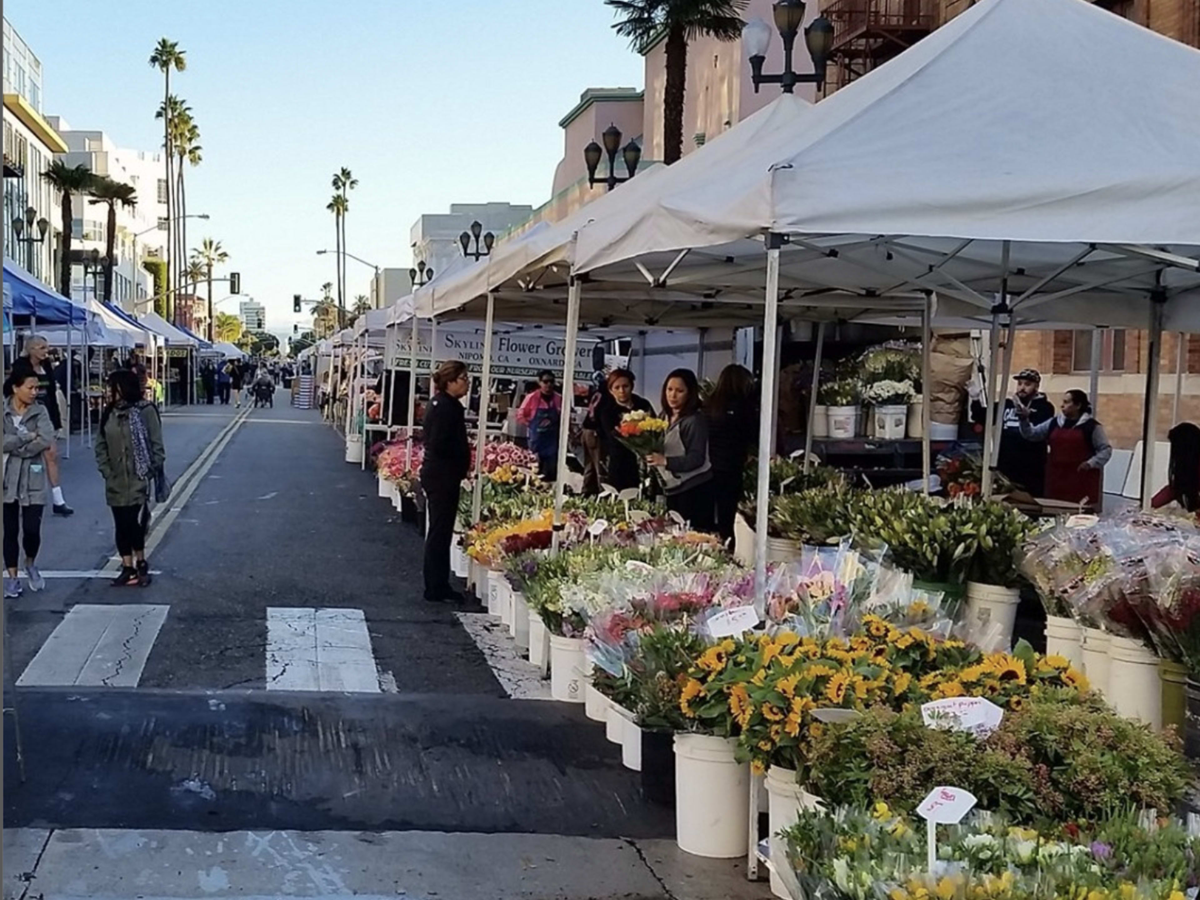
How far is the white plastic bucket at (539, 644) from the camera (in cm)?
769.5
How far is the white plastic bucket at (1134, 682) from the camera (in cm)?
499.6
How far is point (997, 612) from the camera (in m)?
6.20
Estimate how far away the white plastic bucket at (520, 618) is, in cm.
835.2
